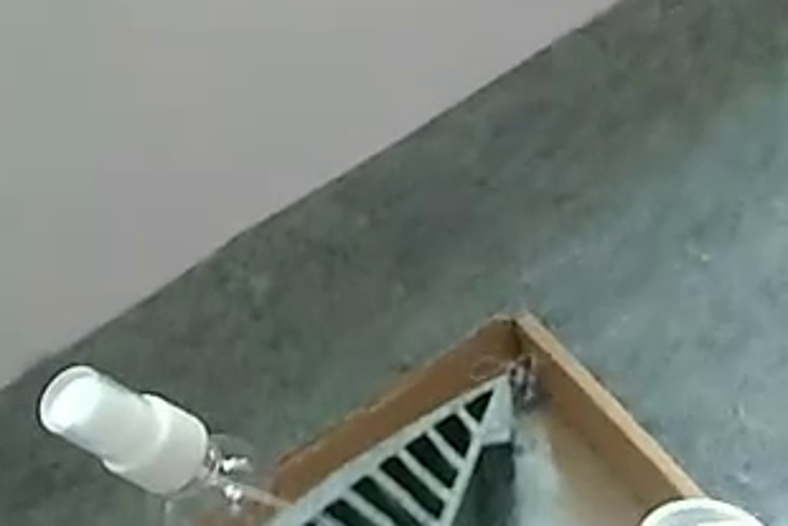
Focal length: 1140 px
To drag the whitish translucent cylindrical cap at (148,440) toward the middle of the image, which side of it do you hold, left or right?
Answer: Right
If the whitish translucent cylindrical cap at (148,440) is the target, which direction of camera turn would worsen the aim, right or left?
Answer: Right
